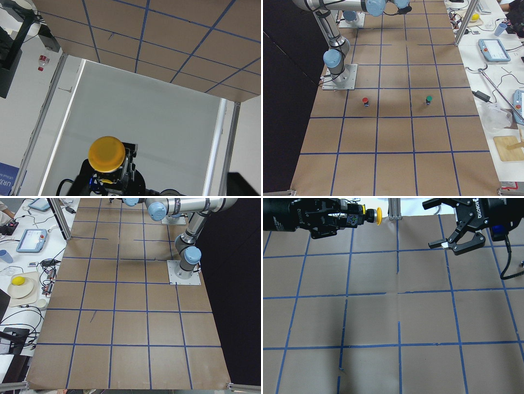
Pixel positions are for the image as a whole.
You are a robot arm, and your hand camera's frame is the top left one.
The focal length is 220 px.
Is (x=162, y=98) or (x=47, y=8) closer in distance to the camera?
(x=47, y=8)

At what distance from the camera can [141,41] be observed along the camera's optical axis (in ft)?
3.35

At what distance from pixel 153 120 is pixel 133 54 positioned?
1359mm

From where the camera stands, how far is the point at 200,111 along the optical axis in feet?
8.02

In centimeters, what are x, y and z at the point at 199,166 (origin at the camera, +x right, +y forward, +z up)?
(73.2, 235.8, -72.3)

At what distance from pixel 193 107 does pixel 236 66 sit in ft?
4.86

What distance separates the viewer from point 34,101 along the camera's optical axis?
243.5cm

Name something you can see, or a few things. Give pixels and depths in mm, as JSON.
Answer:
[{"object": "cap", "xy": [107, 154], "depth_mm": 318}]

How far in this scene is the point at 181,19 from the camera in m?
0.79

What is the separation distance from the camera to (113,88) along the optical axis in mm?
2495

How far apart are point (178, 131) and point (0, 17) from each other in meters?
1.87

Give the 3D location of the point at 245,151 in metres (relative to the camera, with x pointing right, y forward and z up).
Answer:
(1.241, 2.366, -0.572)

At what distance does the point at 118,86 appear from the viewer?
2.50 m

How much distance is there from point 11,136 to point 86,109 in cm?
80.4

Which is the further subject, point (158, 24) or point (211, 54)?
point (211, 54)

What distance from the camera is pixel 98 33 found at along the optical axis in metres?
1.07

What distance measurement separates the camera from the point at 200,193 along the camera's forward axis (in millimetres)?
2317

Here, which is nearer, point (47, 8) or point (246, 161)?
point (47, 8)
